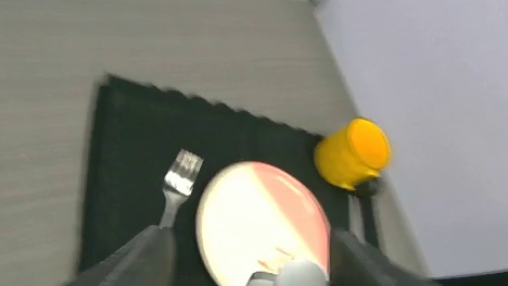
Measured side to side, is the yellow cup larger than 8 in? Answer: no
